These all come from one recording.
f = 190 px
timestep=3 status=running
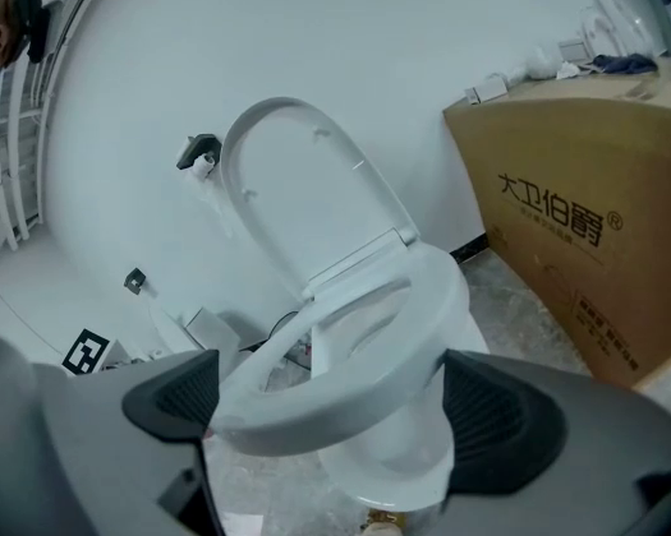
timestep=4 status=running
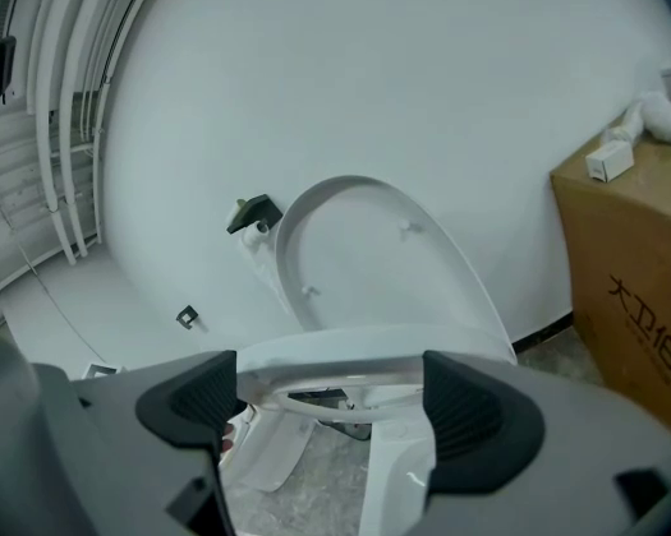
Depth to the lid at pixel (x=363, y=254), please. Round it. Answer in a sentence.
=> The image puts the lid at pixel (x=363, y=254) at a depth of 38 cm.
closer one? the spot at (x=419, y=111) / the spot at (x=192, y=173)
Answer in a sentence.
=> Measured from the camera, the closer of the spot at (x=419, y=111) and the spot at (x=192, y=173) is the spot at (x=419, y=111).
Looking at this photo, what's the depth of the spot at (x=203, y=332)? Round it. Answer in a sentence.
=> The spot at (x=203, y=332) lies at roughly 132 cm from the camera.
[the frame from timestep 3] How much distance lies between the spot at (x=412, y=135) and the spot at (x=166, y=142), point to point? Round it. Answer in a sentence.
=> The actual distance between the spot at (x=412, y=135) and the spot at (x=166, y=142) is close to 100 cm.
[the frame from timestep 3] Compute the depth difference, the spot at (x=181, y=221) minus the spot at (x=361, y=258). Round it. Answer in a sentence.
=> How much farther the spot at (x=181, y=221) is than the spot at (x=361, y=258) from the camera: 25 cm.
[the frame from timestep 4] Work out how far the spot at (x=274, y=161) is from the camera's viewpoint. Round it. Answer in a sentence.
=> From the lens, the spot at (x=274, y=161) is about 54 cm away.
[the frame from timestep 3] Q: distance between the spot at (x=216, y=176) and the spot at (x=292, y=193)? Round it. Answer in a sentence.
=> Measured in 3D, the distance from the spot at (x=216, y=176) to the spot at (x=292, y=193) is 44 cm.
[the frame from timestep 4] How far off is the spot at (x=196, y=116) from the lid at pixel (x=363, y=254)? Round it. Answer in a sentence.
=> The spot at (x=196, y=116) lies at a distance from the lid at pixel (x=363, y=254) of about 81 cm.
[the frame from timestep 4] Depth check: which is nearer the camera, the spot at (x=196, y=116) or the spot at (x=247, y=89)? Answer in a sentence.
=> Between the spot at (x=196, y=116) and the spot at (x=247, y=89), the one closer to the camera is the spot at (x=247, y=89).
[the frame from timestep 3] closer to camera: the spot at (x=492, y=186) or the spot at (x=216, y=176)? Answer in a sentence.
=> Between the spot at (x=492, y=186) and the spot at (x=216, y=176), the one more in the foreground is the spot at (x=492, y=186).
